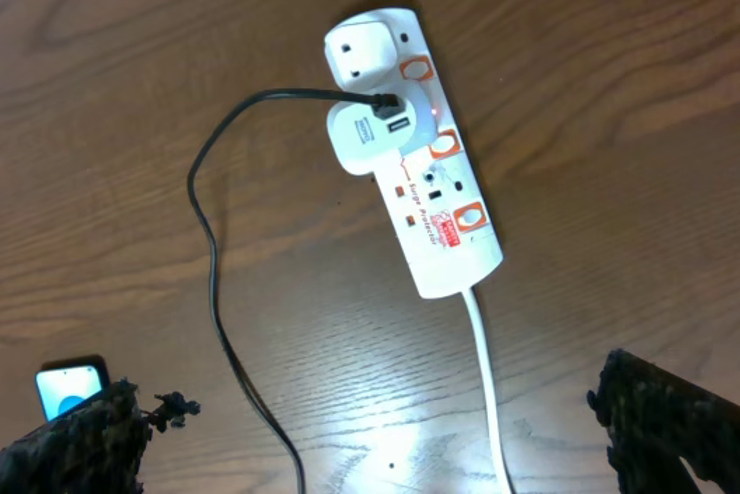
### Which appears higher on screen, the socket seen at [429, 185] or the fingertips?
The socket seen at [429, 185].

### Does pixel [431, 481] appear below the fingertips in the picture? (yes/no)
Yes.

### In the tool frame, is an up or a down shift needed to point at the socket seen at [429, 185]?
down

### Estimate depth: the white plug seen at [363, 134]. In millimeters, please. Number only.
294

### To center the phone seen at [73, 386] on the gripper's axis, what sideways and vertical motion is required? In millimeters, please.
263 to the left, 230 down

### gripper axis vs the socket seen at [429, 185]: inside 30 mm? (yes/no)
No.

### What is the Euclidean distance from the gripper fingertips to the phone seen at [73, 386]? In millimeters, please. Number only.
433

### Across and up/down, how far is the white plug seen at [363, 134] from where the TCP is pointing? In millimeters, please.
6 to the right, 11 up

